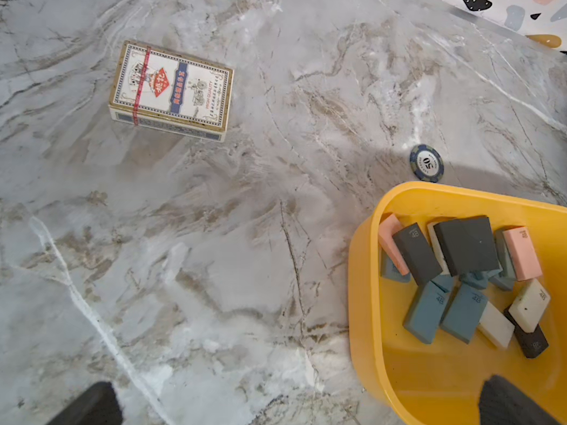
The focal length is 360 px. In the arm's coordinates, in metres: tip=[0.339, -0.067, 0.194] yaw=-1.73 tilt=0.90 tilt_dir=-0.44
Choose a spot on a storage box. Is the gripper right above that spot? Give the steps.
Storage box: pixel (181, 101)
Going straight down, the gripper lands at: (213, 365)
Error right in the picture ≈ -0.043 m
Error up in the picture ≈ 0.181 m
Picture right, in the arm's axes = (cos(yaw), sin(yaw)) = (cos(-1.73), sin(-1.73)) = (-0.159, -0.987)
Picture up, in the arm's axes = (-sin(yaw), cos(yaw)) = (0.987, -0.159)
Move = error right × picture right + error up × picture up = -0.043 × (-0.159, -0.987) + 0.181 × (0.987, -0.159) = (0.185, 0.014) m
New position = tip + move = (0.339, -0.067) + (0.185, 0.014) = (0.524, -0.053) m
Length of the move = √(0.185² + 0.014²) = 0.186 m
Lined up (within 0.02 m)? 0.186 ≥ 0.02, so no
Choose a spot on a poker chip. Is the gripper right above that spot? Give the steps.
Poker chip: pixel (426, 161)
Going straight down, the gripper lands at: (213, 365)
Error right in the picture ≈ 0.198 m
Error up in the picture ≈ 0.177 m
Picture right, in the arm's axes = (cos(yaw), sin(yaw)) = (cos(-1.73), sin(-1.73)) = (-0.159, -0.987)
Picture up, in the arm's axes = (-sin(yaw), cos(yaw)) = (0.987, -0.159)
Move = error right × picture right + error up × picture up = 0.198 × (-0.159, -0.987) + 0.177 × (0.987, -0.159) = (0.143, -0.224) m
New position = tip + move = (0.339, -0.067) + (0.143, -0.224) = (0.482, -0.291) m
Length of the move = √(0.143² + (-0.224)²) = 0.266 m
Lined up (within 0.02 m)? 0.266 ≥ 0.02, so no
